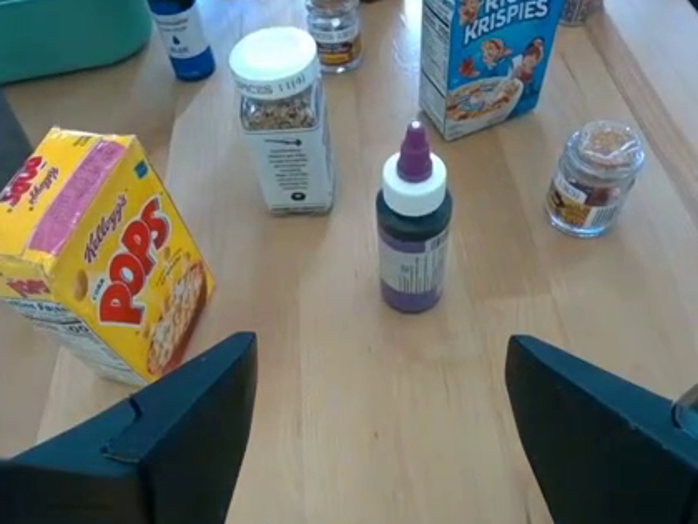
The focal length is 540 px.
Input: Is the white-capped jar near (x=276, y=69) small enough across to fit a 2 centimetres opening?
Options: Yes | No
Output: No
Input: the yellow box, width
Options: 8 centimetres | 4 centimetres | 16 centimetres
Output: 8 centimetres
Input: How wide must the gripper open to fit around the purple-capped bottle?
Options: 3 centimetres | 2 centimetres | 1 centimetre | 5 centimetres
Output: 3 centimetres
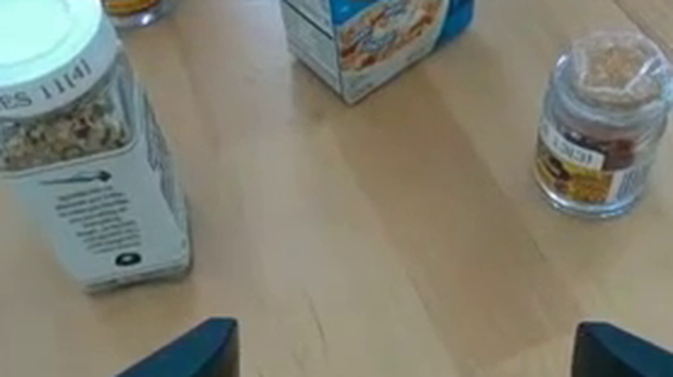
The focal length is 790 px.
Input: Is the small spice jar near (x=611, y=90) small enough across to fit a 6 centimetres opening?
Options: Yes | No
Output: Yes
